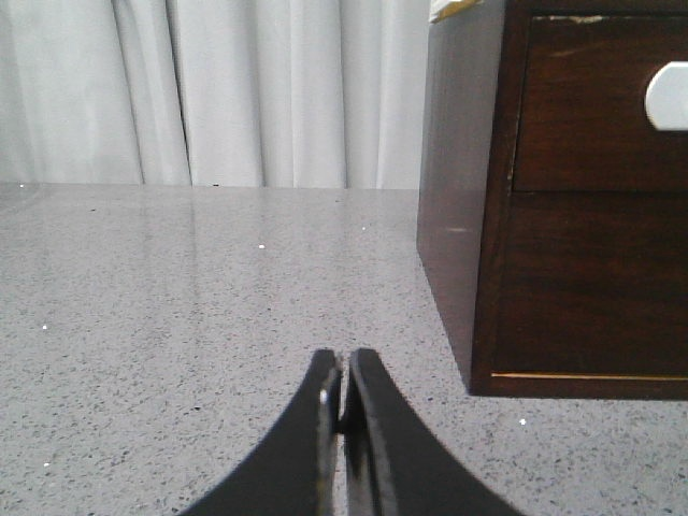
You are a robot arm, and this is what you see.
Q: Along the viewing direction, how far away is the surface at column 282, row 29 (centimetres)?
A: The distance between the camera and the surface at column 282, row 29 comes out to 69.9cm.
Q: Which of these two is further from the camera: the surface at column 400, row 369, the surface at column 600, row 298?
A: Seen from the camera, of the surface at column 400, row 369 and the surface at column 600, row 298 the further one is the surface at column 400, row 369.
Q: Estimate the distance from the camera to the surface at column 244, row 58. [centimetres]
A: In this image, the depth of the surface at column 244, row 58 is roughly 71.3cm.
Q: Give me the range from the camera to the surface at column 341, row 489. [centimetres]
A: Looking through the camera, the surface at column 341, row 489 is about 10.4cm away.
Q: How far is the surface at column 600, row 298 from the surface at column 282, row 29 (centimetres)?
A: The distance separating the surface at column 600, row 298 and the surface at column 282, row 29 is roughly 56.3cm.
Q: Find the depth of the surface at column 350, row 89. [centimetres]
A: The depth of the surface at column 350, row 89 is 73.0cm.
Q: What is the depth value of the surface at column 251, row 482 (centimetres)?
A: The z-distance from the camera to the surface at column 251, row 482 is 6.6cm.
